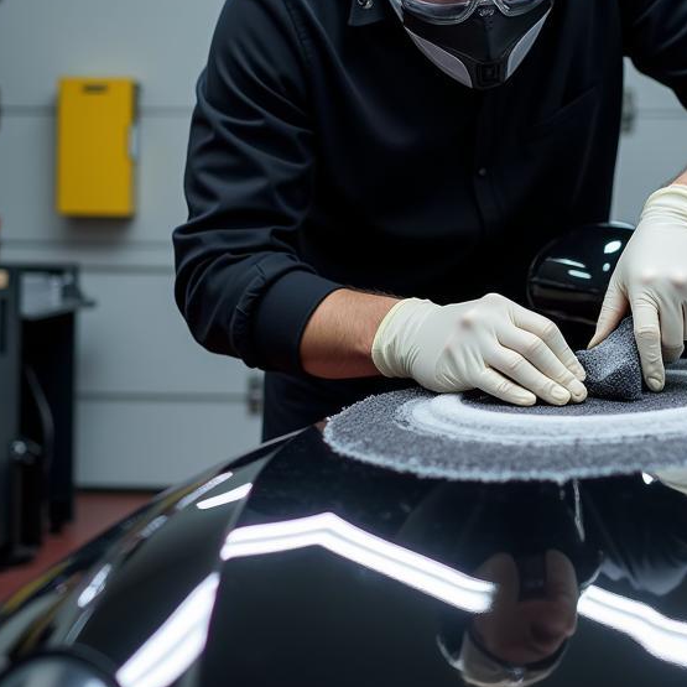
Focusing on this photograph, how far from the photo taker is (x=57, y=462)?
15.2 feet

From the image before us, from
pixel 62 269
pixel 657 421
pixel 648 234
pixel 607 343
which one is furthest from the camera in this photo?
pixel 62 269

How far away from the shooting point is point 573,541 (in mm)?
745

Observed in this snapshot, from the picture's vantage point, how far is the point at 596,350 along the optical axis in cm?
110

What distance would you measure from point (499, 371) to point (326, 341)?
10.6 inches

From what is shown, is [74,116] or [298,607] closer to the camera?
[298,607]

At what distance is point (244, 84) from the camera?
5.02ft

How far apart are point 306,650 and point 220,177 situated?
949mm

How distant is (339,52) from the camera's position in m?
1.55

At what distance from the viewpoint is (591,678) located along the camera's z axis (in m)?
0.61

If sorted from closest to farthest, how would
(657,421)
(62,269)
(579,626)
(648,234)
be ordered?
(579,626) → (657,421) → (648,234) → (62,269)

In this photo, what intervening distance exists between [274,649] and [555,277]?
63cm

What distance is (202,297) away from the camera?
1.47 metres

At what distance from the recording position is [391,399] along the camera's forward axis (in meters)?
1.15

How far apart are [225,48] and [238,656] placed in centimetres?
105

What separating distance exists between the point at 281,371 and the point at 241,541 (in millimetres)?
790

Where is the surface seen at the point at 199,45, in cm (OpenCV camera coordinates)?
(-63, -131, 498)

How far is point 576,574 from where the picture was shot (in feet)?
2.31

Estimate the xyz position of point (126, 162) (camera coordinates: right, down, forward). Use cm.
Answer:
(-93, -78, 493)

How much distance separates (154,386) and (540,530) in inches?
173

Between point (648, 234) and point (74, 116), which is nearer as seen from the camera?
point (648, 234)

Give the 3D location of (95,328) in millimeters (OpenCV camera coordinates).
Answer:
(-1077, -69, 5065)

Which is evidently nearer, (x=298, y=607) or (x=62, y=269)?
(x=298, y=607)
